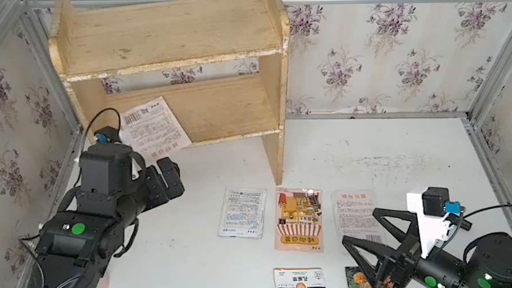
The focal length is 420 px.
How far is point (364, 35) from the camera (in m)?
1.08
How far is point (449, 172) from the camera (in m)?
1.12
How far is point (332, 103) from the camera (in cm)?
124.5
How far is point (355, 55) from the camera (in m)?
1.13
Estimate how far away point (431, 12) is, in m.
1.04
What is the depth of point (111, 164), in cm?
53.6
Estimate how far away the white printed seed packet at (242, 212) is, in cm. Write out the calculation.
Edge pixels: (242, 186), (242, 238)
Physical size: about 13.5 cm
Size in pixels = 238 - 186 = 52 px
Distance = focal length * physical size / size in pixels = 420 * 13.5 / 52 = 109.0 cm
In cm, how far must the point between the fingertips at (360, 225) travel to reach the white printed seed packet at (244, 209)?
43.3
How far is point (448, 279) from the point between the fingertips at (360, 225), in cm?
14.3
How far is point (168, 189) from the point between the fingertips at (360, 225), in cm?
30.8
